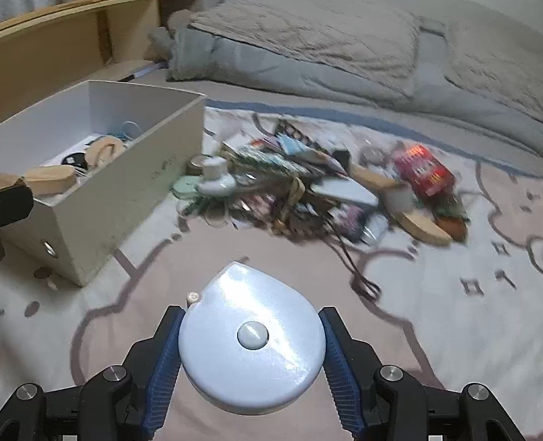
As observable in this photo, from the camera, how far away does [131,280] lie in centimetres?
29.2

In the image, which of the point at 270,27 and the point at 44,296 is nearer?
the point at 44,296

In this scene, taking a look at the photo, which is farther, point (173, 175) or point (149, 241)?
point (173, 175)

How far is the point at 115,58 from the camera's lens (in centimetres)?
102.2

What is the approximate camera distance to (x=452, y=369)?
0.223 metres

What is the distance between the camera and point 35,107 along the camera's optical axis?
37.1 cm

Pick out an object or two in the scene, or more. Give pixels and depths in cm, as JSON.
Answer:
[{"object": "pink cartoon blanket", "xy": [477, 326], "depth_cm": 25.6}, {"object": "glossy pale-blue teardrop-shaped tape measure", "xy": [250, 336], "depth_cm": 9.1}]

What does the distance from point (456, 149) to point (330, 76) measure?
401mm

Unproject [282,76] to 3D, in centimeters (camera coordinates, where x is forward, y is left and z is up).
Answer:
(79.6, -3.5, 39.9)

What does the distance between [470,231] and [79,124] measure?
687mm

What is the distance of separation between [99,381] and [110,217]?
0.275 meters

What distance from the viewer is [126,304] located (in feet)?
0.878

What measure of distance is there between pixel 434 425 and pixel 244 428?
0.172 metres

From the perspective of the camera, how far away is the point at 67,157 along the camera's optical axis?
431mm

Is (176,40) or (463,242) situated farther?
(176,40)

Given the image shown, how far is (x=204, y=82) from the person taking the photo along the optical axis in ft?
2.798

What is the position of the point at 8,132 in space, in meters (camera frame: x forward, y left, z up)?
(0.334, 0.398, 0.143)

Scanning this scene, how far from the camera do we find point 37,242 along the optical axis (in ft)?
0.862
